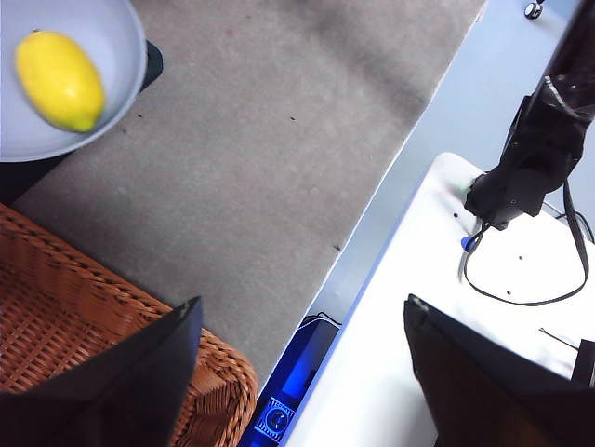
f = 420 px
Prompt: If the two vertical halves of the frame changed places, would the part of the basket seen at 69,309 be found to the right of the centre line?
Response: Yes

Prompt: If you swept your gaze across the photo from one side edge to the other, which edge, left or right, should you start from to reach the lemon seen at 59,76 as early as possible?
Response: Left

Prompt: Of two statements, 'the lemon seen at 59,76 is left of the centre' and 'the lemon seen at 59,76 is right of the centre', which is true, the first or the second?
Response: The first

